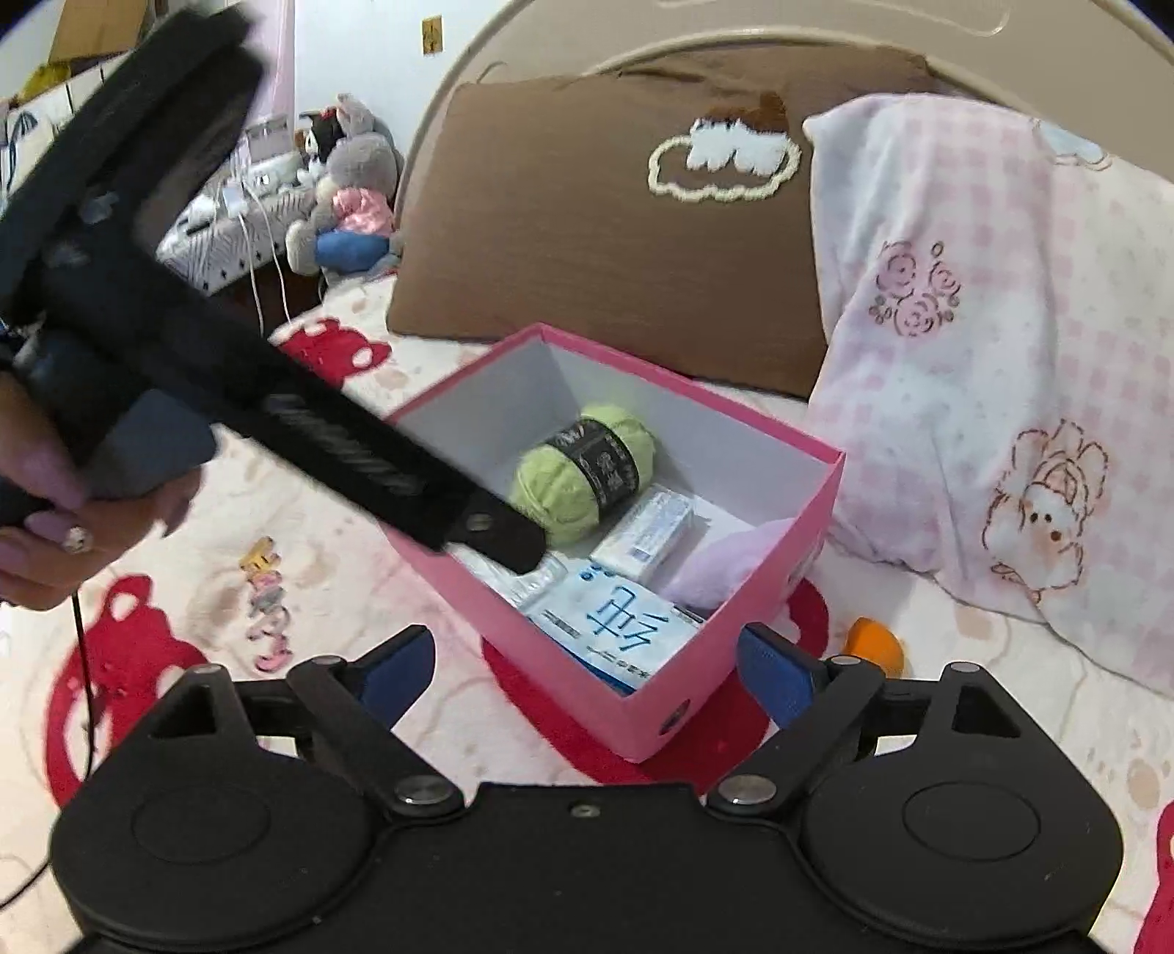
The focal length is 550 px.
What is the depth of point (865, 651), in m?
0.303
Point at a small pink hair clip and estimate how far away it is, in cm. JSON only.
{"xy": [271, 662], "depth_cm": 36.3}
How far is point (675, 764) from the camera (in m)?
0.298
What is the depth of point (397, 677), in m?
0.104
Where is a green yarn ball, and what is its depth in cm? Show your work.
Pixel: (580, 469)
Edges: (554, 434), (615, 512)
Size in pixels = sqrt((615 - 554)^2 + (512 - 434)^2) = 99 px
Physical size ≈ 7.3 cm
Distance = focal length * physical size / size in pixels = 550 * 7.3 / 99 = 40.6 cm
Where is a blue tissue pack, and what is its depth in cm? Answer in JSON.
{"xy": [624, 622], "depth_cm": 33.8}
